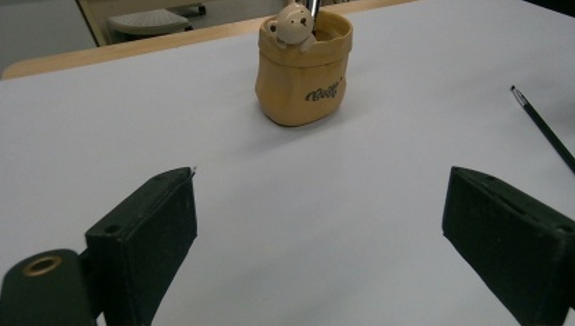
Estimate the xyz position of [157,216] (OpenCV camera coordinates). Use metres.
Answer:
(-0.031, 0.013, 0.072)

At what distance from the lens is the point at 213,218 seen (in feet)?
0.674

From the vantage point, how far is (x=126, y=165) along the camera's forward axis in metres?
0.240

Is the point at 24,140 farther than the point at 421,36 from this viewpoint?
No

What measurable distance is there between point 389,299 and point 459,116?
20.5 centimetres

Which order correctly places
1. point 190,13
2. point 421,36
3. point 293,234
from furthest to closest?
point 190,13
point 421,36
point 293,234

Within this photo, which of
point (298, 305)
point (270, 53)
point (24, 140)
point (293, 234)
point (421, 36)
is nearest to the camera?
point (298, 305)

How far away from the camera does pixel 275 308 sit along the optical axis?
0.165m

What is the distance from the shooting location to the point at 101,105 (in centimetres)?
29.6

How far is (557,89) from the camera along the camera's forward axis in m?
0.329

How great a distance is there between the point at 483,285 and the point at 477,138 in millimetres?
144

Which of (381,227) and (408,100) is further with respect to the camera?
(408,100)

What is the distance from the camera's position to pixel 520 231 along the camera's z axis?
68 millimetres

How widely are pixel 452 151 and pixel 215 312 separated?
224 millimetres

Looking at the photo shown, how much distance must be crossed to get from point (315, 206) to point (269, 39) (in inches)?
5.14

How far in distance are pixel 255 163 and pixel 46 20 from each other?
1.304 meters

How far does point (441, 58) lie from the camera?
37.5 centimetres

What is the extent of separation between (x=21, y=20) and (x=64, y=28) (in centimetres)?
11.8

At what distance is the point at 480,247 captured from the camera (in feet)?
0.265

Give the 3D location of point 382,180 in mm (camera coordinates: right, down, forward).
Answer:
(74, 13, 232)

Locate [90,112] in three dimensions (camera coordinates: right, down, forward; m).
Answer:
(-0.190, -0.049, 0.288)

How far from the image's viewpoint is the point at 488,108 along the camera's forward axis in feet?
0.988

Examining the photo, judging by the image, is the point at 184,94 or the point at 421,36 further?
the point at 421,36
